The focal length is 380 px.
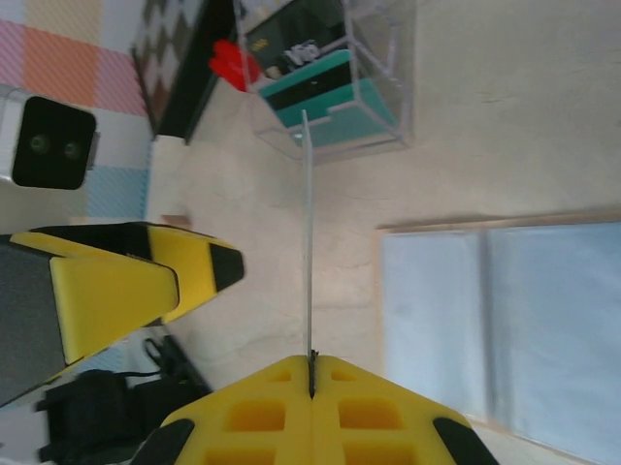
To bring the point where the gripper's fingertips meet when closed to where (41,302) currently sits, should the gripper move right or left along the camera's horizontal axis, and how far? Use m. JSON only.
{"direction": "left", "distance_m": 0.088}

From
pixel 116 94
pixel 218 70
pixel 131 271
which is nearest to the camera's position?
pixel 131 271

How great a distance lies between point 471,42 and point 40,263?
0.219 metres

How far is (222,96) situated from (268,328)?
0.250 metres

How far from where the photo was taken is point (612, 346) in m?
0.145

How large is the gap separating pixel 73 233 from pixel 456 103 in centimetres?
21.2

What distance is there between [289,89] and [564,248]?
0.588ft

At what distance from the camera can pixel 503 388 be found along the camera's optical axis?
0.178m

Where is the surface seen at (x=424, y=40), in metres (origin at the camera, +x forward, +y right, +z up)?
(0.219, 0.069, 0.113)

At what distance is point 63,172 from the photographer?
187mm

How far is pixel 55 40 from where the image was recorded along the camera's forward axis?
0.518 m

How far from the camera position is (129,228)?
0.717ft

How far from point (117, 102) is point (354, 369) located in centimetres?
63.6

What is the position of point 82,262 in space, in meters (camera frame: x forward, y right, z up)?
(0.126, -0.074, -0.009)

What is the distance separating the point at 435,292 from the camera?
207 millimetres

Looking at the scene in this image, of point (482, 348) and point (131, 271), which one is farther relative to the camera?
point (482, 348)

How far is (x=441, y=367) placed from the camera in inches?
7.98

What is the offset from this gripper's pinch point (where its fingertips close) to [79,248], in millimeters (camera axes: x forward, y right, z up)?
(51, -87, 30)

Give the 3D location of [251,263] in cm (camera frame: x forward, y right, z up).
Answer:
(36.6, -5.2, -2.8)

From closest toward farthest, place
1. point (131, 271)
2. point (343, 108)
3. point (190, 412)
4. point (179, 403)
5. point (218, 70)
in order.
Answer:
1. point (190, 412)
2. point (131, 271)
3. point (343, 108)
4. point (218, 70)
5. point (179, 403)

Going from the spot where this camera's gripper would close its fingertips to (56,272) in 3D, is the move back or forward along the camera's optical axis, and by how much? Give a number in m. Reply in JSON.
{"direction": "forward", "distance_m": 0.029}

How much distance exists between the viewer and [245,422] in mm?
71

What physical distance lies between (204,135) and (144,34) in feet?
0.571

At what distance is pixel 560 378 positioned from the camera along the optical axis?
0.159 metres

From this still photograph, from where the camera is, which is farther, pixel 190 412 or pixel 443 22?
pixel 443 22

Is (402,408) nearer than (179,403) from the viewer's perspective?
Yes

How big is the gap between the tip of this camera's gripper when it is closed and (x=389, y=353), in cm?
15.0
